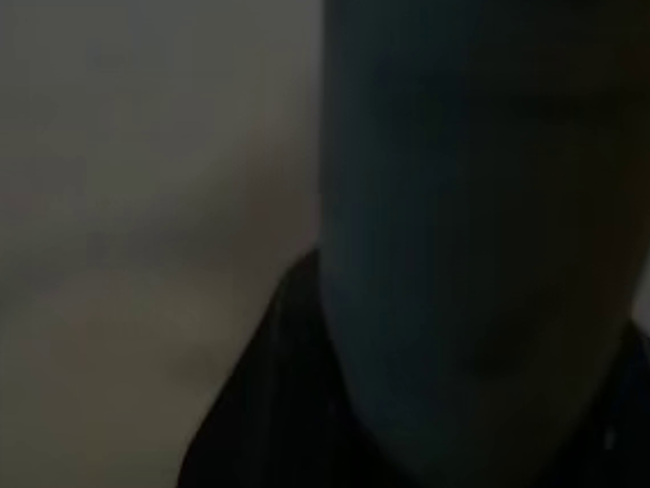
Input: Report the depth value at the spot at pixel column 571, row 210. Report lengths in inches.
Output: 2.3
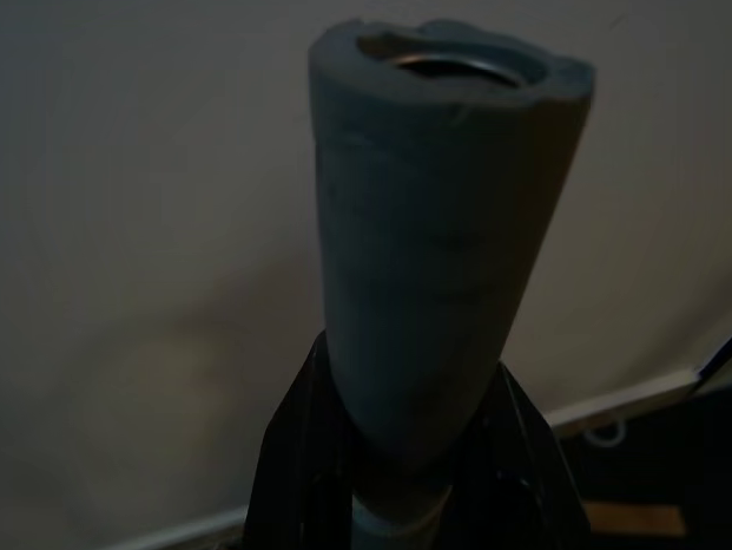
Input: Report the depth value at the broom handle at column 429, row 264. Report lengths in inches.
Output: 2.1
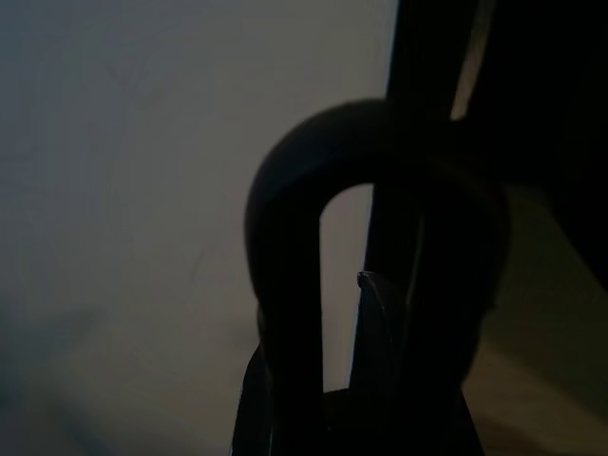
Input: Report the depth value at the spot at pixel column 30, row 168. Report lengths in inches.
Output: 10.1
